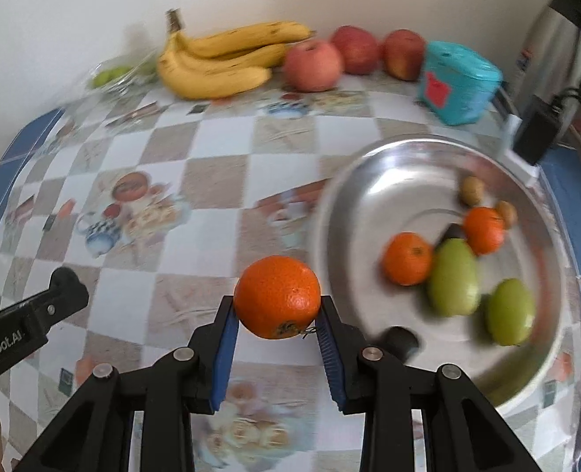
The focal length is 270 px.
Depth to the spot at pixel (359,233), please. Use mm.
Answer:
Approx. 206 mm
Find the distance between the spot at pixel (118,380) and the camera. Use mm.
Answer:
Approx. 59 mm
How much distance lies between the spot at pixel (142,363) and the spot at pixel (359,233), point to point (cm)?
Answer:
Approx. 19.7 cm
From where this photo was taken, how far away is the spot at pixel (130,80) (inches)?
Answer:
Approx. 11.7 in
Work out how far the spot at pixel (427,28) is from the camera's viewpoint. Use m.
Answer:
Approx. 0.305 m
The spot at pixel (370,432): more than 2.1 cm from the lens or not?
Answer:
Yes
